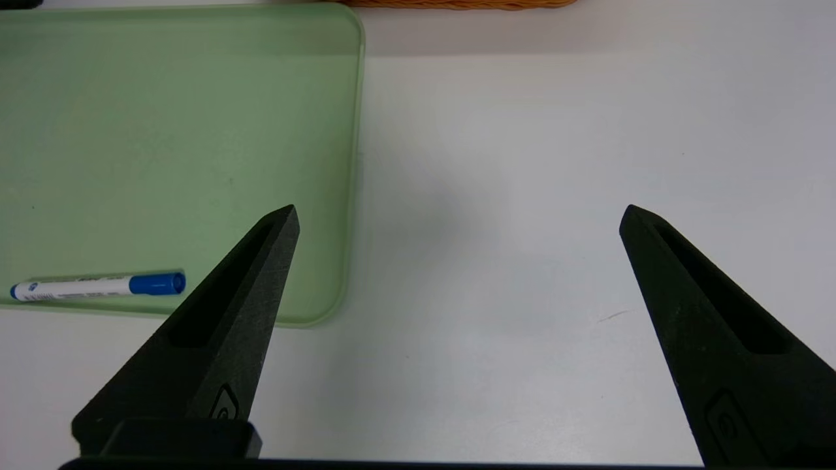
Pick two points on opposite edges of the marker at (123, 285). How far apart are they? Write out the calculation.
Physical size ~ 15.3 cm
Opposite edges: (9, 291), (186, 282)
Size in the image = sqrt((186 - 9)**2 + (291 - 282)**2) = 177 px
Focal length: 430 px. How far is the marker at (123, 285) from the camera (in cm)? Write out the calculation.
Depth = focal length * physical size / size in the image = 430 * 15.3 / 177 = 37.2 cm
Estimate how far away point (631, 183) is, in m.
0.32
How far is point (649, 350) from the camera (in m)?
0.30
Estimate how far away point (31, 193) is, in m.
0.37
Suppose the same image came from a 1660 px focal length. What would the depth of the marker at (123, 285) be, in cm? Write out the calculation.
Depth = focal length * physical size / size in the image = 1660 * 15.3 / 177 = 143.5 cm
